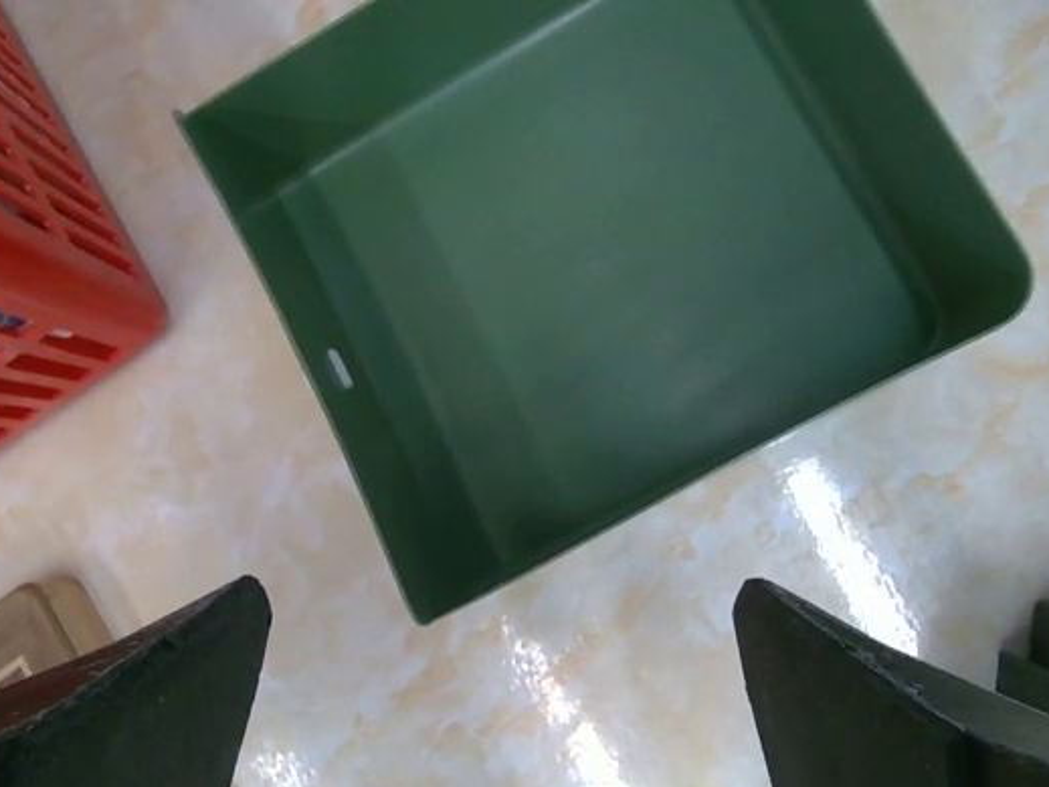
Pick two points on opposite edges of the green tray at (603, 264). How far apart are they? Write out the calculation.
Actual span ≈ 20.1 cm
Edge pixels: (303, 363), (898, 53)
Span in the image = √((898 - 303)² + (363 - 53)²) = 671 px
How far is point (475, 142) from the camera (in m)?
0.298
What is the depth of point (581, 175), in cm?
29.2
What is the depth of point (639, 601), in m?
0.285
